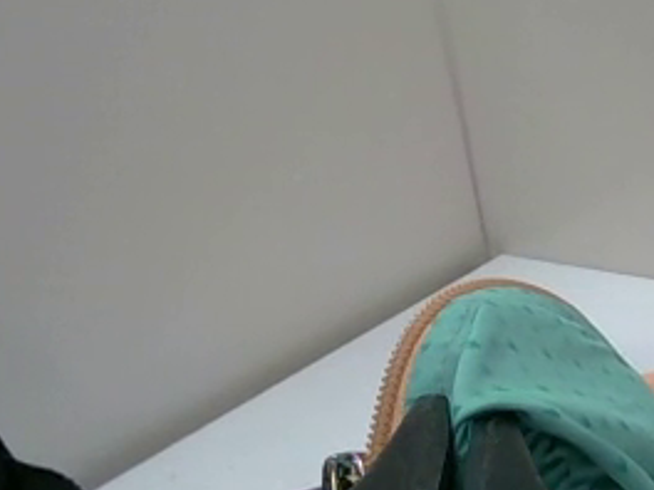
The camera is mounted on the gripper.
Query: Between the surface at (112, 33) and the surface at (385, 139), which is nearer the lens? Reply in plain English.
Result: That would be the surface at (112, 33).
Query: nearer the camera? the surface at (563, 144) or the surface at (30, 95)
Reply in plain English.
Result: The surface at (30, 95) is closer.
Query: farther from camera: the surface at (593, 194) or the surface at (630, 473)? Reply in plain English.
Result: It would be the surface at (593, 194).
